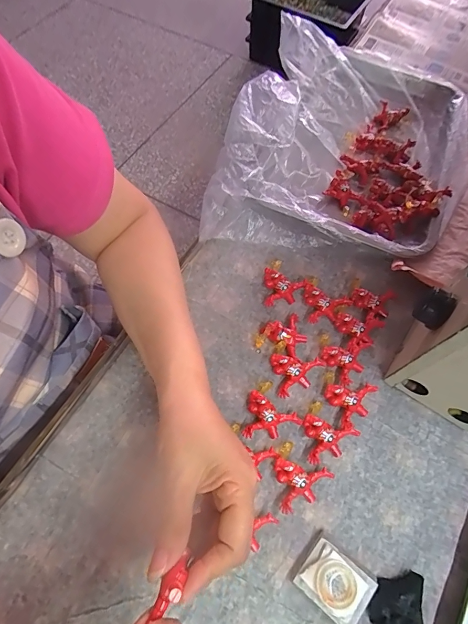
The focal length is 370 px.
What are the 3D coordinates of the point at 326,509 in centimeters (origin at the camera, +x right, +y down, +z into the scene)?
(7.5, 16.0, 29.5)

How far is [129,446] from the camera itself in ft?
1.006

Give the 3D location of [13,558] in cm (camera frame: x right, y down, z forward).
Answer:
(-16.2, 18.1, 26.8)

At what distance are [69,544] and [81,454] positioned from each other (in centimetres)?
6.4

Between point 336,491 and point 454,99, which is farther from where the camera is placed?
point 454,99

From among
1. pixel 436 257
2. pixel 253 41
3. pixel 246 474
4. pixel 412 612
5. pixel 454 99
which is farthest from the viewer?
pixel 253 41

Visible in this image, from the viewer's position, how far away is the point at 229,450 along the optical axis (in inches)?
9.16

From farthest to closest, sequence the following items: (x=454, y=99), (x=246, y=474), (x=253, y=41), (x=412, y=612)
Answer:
(x=253, y=41) → (x=454, y=99) → (x=412, y=612) → (x=246, y=474)

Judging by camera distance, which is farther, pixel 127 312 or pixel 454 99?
pixel 454 99

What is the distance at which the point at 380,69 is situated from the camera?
1.721ft

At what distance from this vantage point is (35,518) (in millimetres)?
280

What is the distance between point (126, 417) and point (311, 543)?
180 mm

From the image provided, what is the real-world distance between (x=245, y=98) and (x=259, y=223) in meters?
0.156

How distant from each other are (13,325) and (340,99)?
0.476 meters

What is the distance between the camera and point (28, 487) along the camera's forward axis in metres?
0.291

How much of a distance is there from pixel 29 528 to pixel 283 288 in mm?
292

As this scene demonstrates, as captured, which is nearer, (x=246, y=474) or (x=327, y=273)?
(x=246, y=474)

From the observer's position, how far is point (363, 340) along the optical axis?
1.139ft

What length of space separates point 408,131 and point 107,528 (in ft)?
1.849

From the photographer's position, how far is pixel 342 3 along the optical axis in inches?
70.45

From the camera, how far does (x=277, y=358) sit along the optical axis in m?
0.331

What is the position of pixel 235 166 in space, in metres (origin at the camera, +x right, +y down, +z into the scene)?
(0.002, -0.159, 0.404)

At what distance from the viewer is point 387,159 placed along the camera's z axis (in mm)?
452
